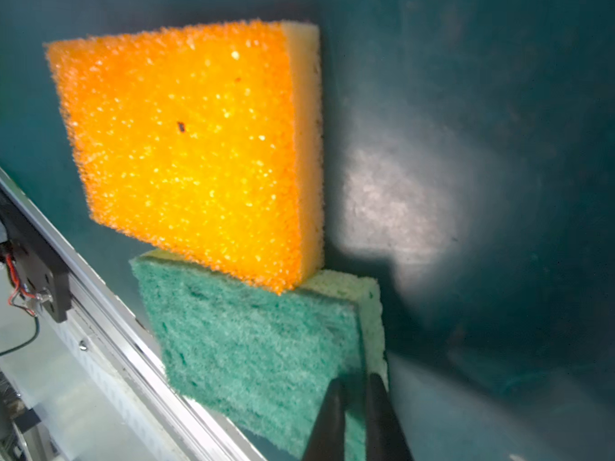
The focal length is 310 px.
How much left-right adjustment before the fingers are lined up with the green sponge near <257, 348> in centimetres?
3.1 centimeters left
Estimate depth: the orange sponge near <194, 118>. Use centimetres.
about 8.2 centimeters
Could you tell me how far to the left or right the orange sponge near <194, 118> is from the fingers in centimetres?
4.2 centimeters left
